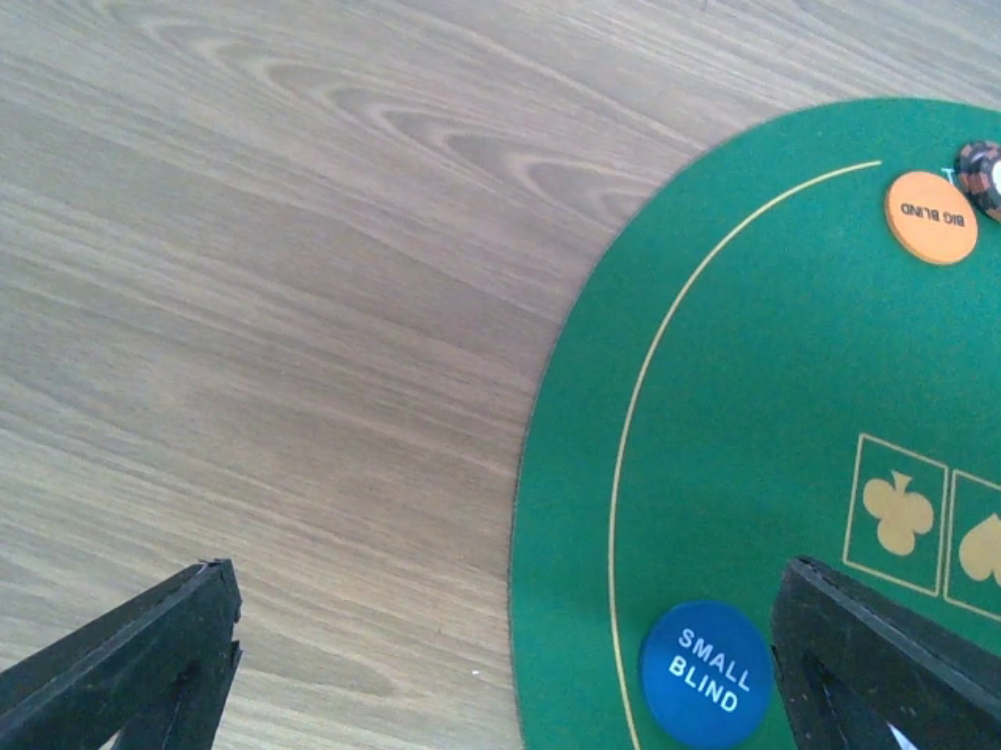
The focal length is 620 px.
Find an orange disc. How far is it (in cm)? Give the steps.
Pixel: (932, 219)
Edge pixels: (894, 181), (967, 254)
Size in pixels = sqrt((967 - 894)**2 + (254 - 181)**2) = 103 px
Physical size ~ 4.9 cm
Distance = focal length * physical size / size in pixels = 620 * 4.9 / 103 = 29.5 cm
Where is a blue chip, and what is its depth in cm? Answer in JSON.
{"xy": [707, 680], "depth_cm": 21.1}
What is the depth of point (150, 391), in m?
0.210
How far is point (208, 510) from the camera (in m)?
0.203
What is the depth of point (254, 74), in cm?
25.1
